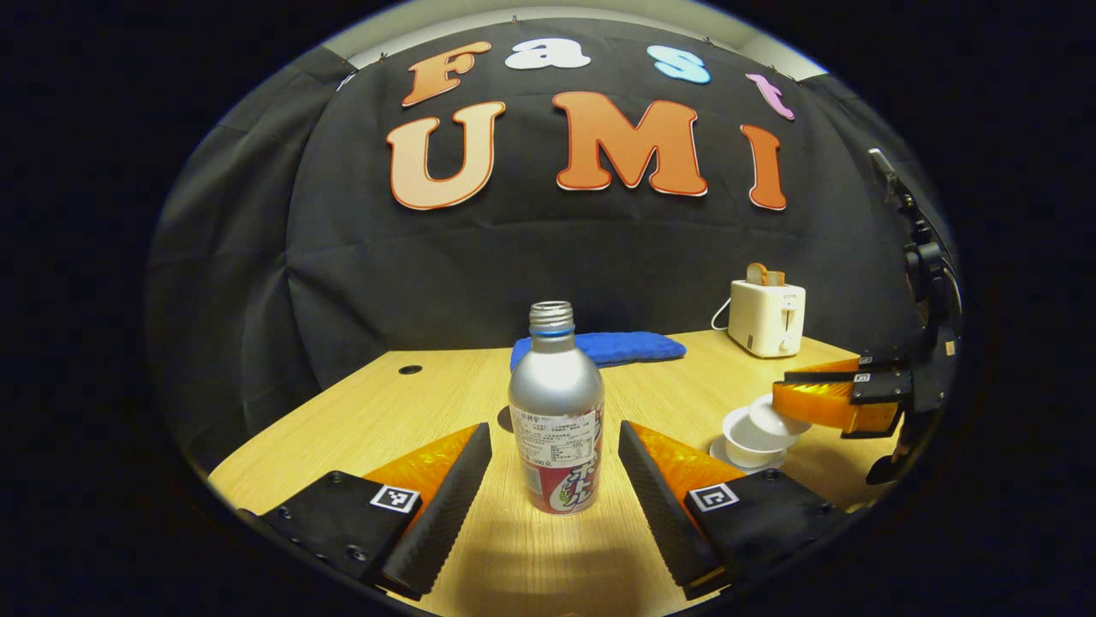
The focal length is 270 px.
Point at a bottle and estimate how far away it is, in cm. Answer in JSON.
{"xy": [557, 388], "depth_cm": 13.8}
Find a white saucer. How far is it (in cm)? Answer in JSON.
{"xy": [717, 451], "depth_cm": 19.6}
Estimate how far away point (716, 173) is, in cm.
47.1
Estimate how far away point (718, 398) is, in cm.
30.5
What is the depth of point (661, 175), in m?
0.47
